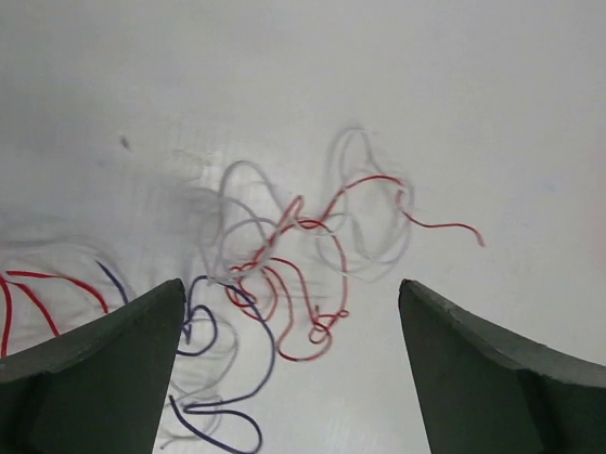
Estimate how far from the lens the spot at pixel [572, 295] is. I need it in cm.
39.0cm
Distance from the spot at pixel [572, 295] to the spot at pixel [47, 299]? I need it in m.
0.417m
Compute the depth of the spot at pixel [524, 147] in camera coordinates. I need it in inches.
12.2in
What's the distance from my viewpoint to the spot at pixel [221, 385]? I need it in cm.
22.9cm
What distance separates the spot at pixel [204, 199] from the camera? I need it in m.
0.202m
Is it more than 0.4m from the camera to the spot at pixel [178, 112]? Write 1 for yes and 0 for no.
0
